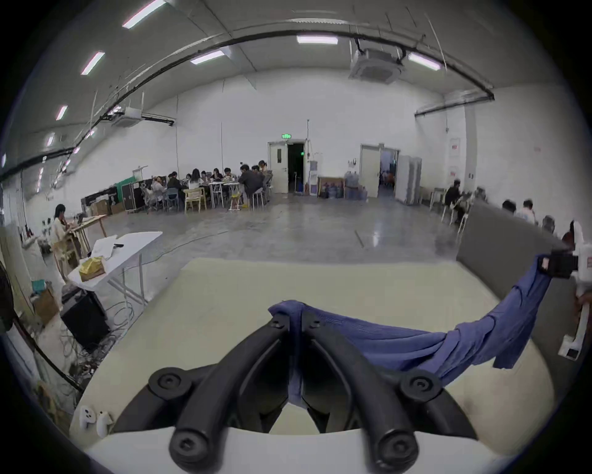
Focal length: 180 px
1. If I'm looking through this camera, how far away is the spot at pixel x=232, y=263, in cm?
About 107.0 centimeters from the camera.
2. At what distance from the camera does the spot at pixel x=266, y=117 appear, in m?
That's 5.725 meters.
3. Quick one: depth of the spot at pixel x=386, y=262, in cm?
About 201.0 centimeters from the camera.
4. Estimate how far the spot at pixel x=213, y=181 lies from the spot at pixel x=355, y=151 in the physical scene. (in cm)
About 525.2 centimeters.
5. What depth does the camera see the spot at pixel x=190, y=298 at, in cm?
Maybe 73.5 centimeters.
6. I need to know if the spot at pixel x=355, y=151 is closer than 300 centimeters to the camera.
No.
